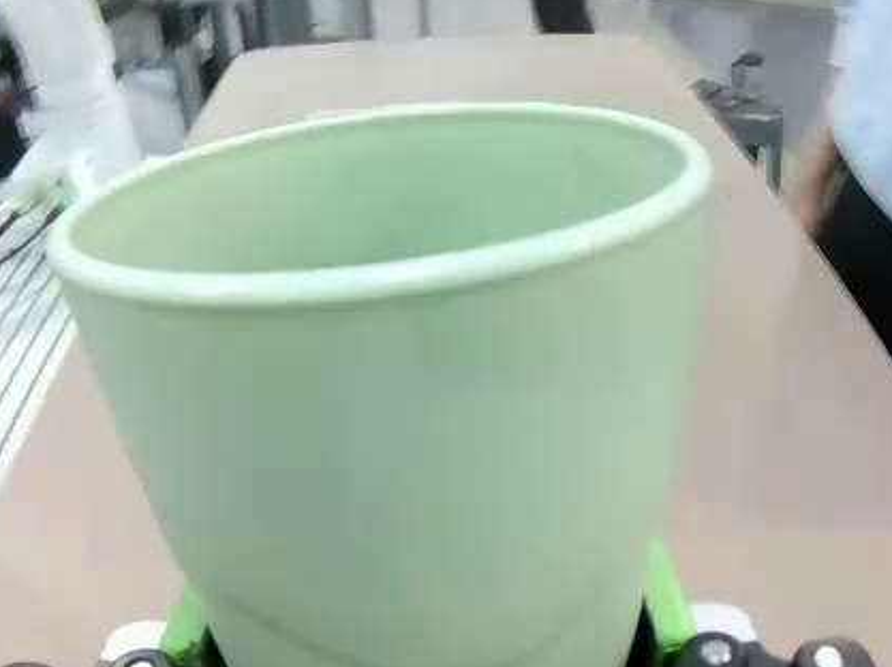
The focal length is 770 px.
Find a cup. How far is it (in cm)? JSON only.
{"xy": [386, 338], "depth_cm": 6.1}
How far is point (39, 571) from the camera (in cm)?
38.0
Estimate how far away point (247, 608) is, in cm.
8.5
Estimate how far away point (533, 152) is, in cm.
11.8
